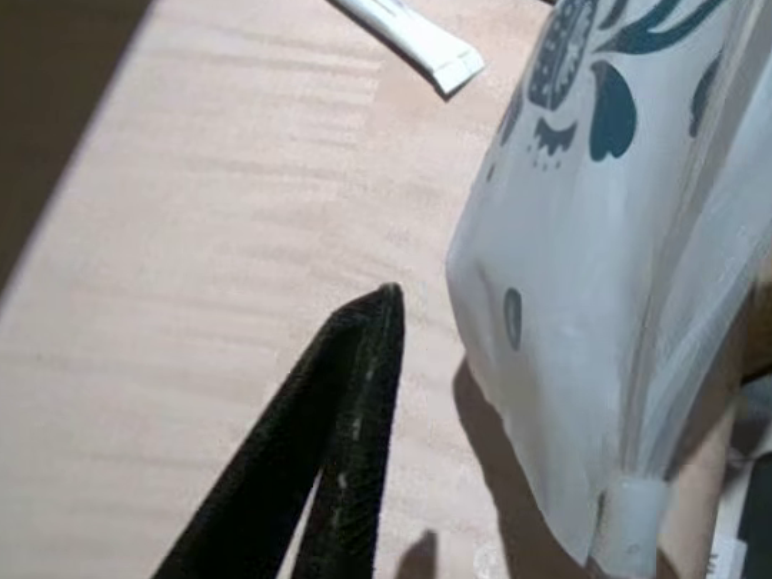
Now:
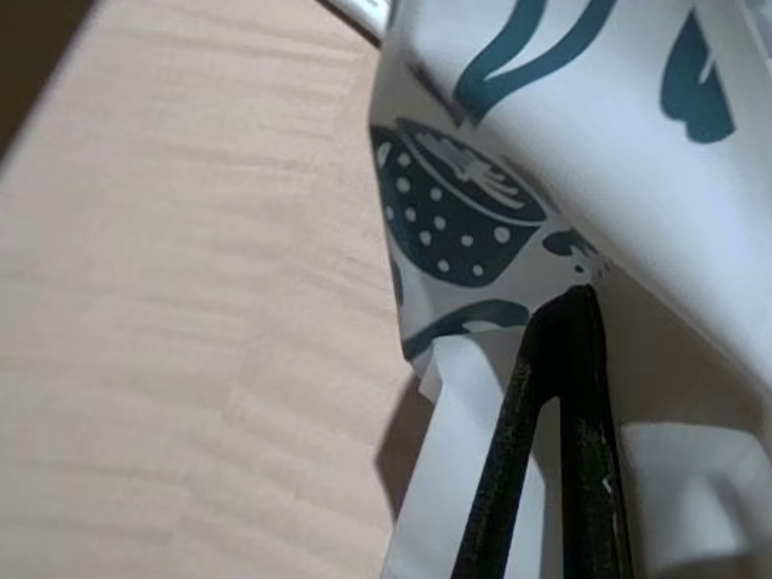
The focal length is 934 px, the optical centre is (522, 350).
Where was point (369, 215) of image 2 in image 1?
[393, 219]
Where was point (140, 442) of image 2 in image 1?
[187, 434]
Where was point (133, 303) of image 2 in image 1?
[179, 307]
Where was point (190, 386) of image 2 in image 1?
[231, 383]
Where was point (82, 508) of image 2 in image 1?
[137, 494]
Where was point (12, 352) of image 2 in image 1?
[74, 354]
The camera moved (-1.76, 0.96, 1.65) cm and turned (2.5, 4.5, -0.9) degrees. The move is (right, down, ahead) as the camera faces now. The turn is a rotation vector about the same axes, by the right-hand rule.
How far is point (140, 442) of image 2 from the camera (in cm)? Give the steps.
Same point in image 1: (187, 434)
Lens distortion: small
Corrected for the turn = (187, 434) rotated by (-2.5, -4.5, 0.9) degrees = (98, 473)
Shift in x = 98 - 140 = -42 px
Pixels from centre = 98 - 522 = -424 px
Depth = (focal length × move right - pixels from centre × move ahead) / shift = (934 × (-1.76) - (-424) × 1.65) / (-42) = (-1643.84 - (-699.6)) / (-42) = -944.24 / (-42) = 22.5 cm
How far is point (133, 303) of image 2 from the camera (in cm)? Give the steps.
Same point in image 1: (179, 307)
Lens distortion: small
Corrected for the turn = (179, 307) rotated by (-2.5, -4.5, 0.9) degrees = (94, 341)
Shift in x = 94 - 133 = -39 px
Pixels from centre = 94 - 522 = -428 px
Depth = (focal length × move right - pixels from centre × move ahead) / shift = (934 × (-1.76) - (-428) × 1.65) / (-39) = (-1643.84 - (-706.2)) / (-39) = -937.64 / (-39) = 24.0 cm
